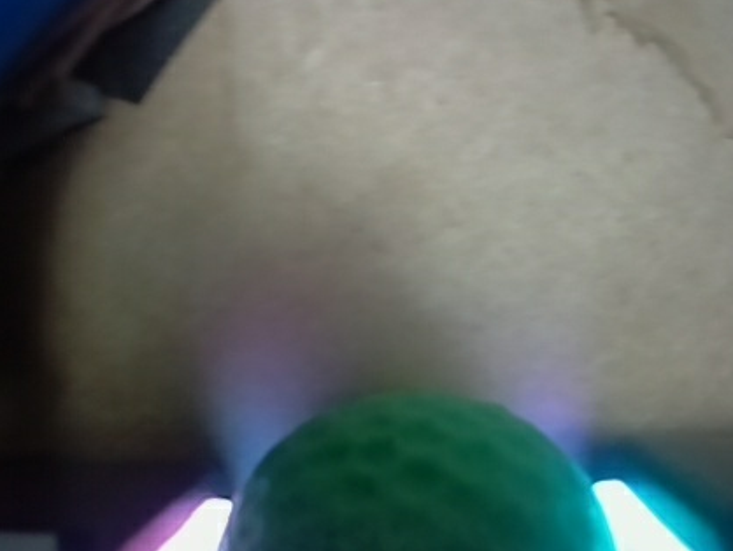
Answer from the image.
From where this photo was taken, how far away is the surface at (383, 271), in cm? Roughly 5.9 centimetres from the viewpoint.
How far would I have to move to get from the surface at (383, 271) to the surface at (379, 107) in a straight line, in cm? The distance is about 1.6 centimetres.
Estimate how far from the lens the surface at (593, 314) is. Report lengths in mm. Maybe 60 millimetres.
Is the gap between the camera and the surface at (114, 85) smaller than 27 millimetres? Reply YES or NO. NO.
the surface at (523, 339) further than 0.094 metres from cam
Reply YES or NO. NO.
